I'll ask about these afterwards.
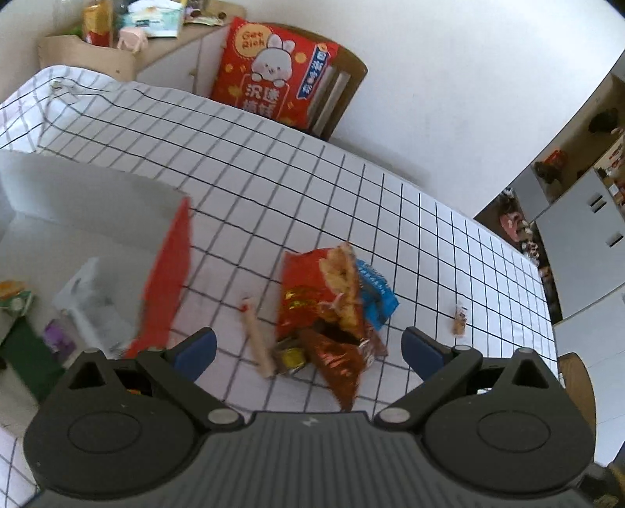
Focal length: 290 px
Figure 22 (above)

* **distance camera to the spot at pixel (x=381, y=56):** 79.5 cm
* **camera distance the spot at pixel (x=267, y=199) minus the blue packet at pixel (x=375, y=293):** 6.2 cm
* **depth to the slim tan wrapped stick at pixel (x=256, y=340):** 27.0 cm
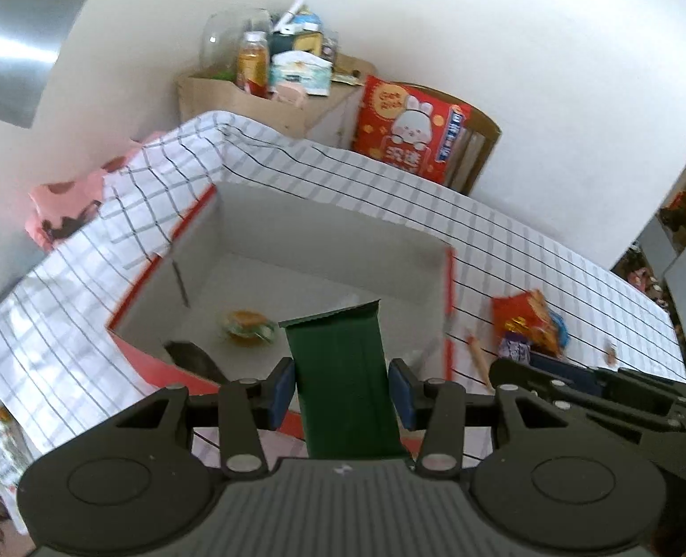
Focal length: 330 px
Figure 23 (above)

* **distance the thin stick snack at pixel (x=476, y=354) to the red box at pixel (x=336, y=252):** 21.1 cm
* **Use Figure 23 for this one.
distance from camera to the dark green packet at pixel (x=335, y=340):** 14.3 cm
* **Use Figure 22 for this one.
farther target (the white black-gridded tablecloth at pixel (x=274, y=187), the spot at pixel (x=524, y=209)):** the spot at pixel (x=524, y=209)
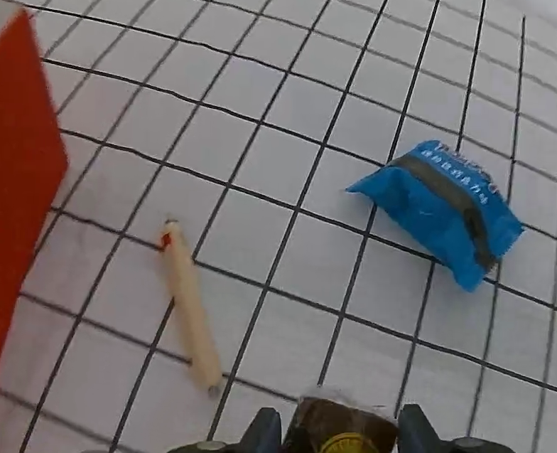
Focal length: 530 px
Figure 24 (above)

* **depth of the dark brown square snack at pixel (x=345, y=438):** 13.1 cm
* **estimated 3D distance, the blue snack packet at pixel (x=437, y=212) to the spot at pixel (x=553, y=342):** 9.9 cm
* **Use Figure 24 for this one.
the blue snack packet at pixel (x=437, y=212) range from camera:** 24.2 cm
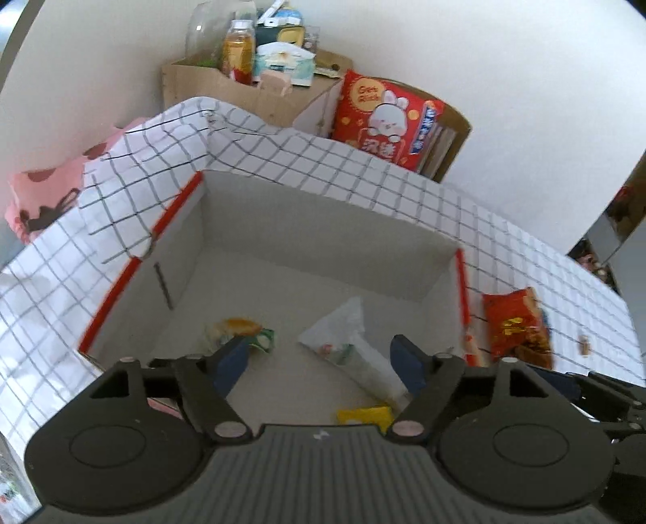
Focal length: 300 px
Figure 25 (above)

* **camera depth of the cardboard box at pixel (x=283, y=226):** 30.8 cm
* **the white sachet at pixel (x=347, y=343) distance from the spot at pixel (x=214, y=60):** 64.3 cm
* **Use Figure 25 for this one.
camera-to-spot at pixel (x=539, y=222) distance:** 109.3 cm
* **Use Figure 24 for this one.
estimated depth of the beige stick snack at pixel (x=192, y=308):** 23.2 cm
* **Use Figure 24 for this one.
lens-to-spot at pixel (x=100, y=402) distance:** 21.3 cm
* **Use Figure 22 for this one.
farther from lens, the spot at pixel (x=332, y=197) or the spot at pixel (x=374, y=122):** the spot at pixel (x=374, y=122)
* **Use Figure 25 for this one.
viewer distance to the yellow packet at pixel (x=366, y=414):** 22.8 cm
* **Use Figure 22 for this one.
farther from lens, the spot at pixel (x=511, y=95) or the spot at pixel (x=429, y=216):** the spot at pixel (x=511, y=95)
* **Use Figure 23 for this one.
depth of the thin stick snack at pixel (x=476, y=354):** 37.5 cm
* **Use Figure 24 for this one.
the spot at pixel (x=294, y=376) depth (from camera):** 22.9 cm
